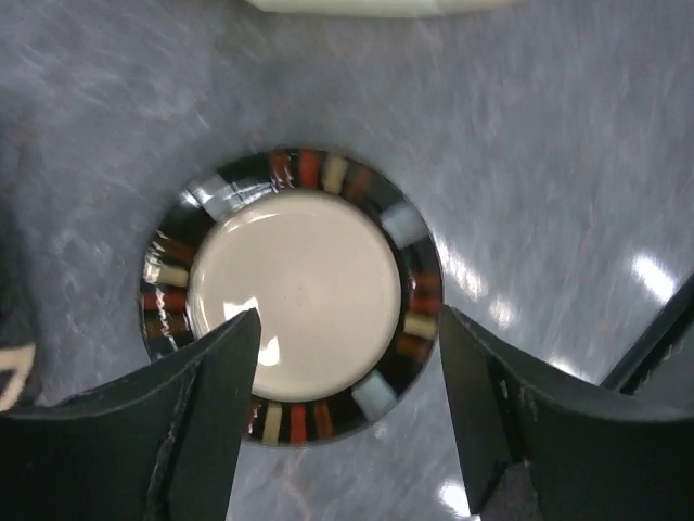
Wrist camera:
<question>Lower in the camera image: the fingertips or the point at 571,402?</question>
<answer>the point at 571,402</answer>
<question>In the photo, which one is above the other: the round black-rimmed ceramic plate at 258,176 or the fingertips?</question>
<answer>the round black-rimmed ceramic plate at 258,176</answer>
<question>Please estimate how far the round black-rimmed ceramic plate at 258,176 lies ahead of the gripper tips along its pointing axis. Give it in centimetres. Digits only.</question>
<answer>15.9</answer>
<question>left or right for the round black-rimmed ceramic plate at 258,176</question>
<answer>left</answer>
